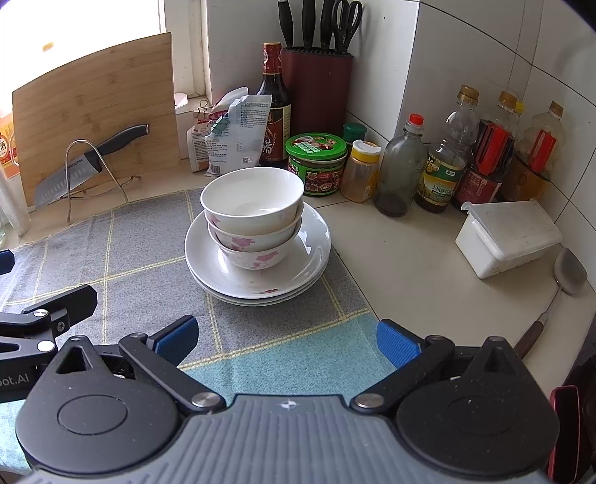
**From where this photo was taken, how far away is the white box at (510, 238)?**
~31.7 centimetres

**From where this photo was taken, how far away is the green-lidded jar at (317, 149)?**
~42.4 centimetres

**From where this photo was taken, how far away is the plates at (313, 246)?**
~34.6 centimetres

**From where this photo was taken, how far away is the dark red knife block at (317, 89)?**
~43.2 centimetres

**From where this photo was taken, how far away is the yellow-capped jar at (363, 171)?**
~42.4 centimetres

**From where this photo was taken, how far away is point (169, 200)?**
~45.4 centimetres

